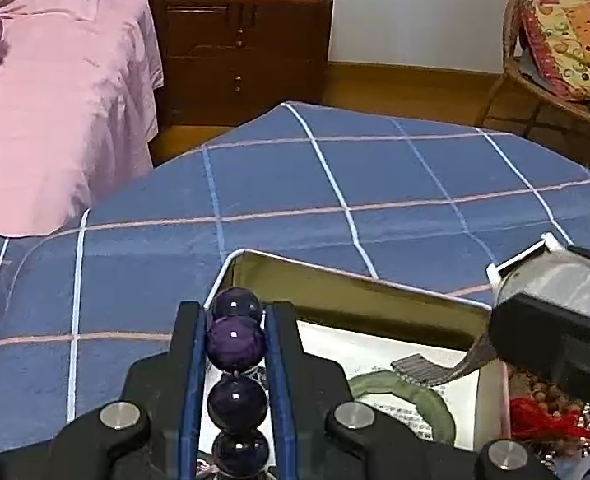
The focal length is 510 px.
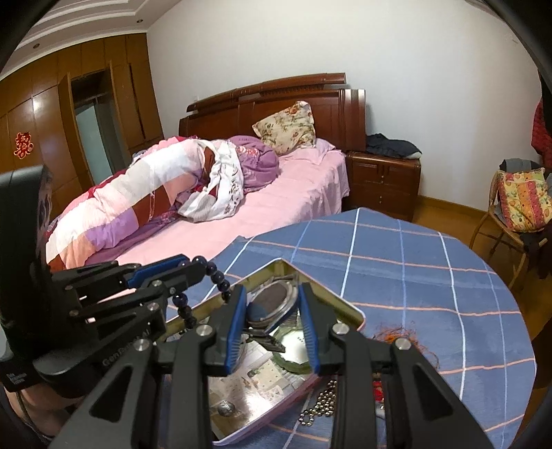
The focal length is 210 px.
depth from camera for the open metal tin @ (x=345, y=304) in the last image About 21.5 cm.
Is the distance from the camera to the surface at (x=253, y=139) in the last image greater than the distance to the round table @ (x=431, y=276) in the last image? Yes
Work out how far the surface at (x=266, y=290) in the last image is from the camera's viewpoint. 11.8 cm.
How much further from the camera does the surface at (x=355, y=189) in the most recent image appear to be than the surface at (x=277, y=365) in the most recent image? Approximately 118.2 cm.
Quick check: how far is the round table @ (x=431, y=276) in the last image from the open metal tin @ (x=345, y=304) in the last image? My estimate is 17.0 cm.
